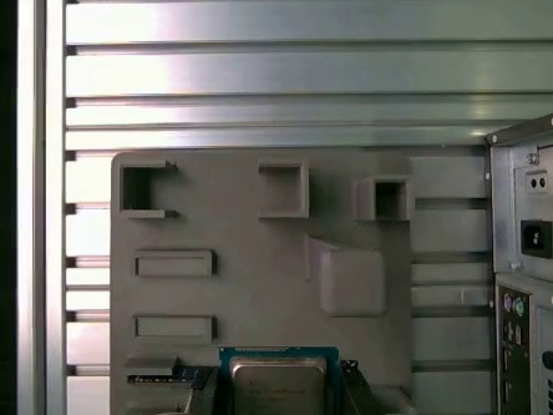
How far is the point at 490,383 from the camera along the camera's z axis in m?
0.37

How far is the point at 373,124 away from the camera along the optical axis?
1.217 ft

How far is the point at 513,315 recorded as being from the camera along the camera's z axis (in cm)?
34.2

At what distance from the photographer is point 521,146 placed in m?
0.35

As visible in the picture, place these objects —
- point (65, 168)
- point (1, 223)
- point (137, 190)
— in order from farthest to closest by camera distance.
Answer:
point (1, 223), point (65, 168), point (137, 190)

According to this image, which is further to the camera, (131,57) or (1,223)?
(1,223)

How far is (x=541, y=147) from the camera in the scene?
327 millimetres

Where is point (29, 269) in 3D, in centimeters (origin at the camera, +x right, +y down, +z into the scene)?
(-18.4, 4.6, 35.7)

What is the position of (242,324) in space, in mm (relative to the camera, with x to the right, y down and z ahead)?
(-25, 84, 358)

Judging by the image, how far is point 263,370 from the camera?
15.1 cm

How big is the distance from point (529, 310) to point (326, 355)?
21.3 cm

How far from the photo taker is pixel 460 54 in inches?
14.73

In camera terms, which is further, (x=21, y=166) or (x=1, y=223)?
(x=1, y=223)

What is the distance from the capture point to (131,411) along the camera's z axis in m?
0.35

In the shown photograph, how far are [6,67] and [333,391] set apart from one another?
1313 millimetres

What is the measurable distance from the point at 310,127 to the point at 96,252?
0.606 ft

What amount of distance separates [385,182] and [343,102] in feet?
0.26

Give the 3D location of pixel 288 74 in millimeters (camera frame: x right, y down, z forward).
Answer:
(9, -100, 368)

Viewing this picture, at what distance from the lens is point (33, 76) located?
0.36m

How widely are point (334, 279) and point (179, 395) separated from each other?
19.2 cm

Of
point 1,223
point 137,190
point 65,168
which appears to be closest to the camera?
point 137,190

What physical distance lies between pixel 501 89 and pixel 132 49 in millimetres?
280
